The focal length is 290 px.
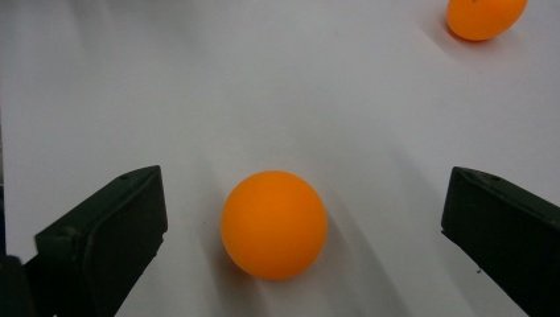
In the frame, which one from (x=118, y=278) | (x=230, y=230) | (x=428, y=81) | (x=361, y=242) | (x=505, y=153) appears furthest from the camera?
(x=428, y=81)

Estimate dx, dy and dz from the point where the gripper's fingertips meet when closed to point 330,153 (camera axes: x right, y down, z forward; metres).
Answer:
(0.017, -0.009, 0.035)

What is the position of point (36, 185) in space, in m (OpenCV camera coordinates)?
(-0.116, 0.013, 0.136)

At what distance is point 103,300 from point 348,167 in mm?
113

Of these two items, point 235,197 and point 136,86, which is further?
point 136,86

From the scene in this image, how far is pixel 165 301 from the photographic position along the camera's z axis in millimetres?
115

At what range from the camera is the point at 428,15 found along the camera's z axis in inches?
7.84

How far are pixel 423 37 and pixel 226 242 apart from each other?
180 mm

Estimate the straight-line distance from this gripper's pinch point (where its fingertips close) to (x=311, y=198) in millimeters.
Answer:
13

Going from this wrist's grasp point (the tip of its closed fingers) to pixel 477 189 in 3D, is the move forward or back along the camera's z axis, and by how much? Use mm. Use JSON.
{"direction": "back", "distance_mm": 36}

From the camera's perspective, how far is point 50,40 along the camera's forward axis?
0.18 m

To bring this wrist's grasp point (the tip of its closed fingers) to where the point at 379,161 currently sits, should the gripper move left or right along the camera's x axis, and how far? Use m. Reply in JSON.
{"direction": "right", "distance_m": 0.042}

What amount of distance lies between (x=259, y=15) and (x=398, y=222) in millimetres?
159

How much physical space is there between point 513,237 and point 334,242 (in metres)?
0.07

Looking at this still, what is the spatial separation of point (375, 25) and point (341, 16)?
0.95 inches

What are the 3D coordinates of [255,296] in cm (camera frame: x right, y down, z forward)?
(-1.0, 5.6, 11.6)

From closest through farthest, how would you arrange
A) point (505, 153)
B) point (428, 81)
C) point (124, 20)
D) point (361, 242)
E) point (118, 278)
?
point (118, 278), point (361, 242), point (505, 153), point (428, 81), point (124, 20)

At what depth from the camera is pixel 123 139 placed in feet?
0.49

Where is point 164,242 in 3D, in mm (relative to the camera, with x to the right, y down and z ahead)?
(-50, 37, 125)

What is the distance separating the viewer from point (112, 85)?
0.17 metres

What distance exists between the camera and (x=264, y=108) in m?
0.16

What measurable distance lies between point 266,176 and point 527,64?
7.40 inches

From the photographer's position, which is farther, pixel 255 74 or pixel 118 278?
pixel 255 74

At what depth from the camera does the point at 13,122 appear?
0.15 meters

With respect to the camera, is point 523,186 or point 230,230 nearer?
point 230,230

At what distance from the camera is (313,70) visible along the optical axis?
173mm

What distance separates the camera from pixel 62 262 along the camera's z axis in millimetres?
52
